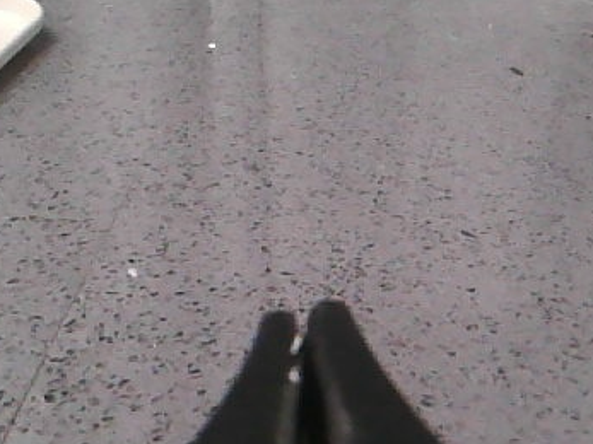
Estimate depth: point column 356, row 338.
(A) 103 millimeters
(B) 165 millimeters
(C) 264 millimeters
A
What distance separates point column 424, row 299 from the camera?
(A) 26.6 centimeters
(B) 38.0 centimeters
A
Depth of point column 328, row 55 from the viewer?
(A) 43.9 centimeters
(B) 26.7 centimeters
A
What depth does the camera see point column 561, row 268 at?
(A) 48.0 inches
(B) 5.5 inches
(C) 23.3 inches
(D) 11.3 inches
D
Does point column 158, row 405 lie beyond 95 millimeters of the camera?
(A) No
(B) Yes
B
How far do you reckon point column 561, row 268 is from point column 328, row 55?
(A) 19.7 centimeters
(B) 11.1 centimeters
A
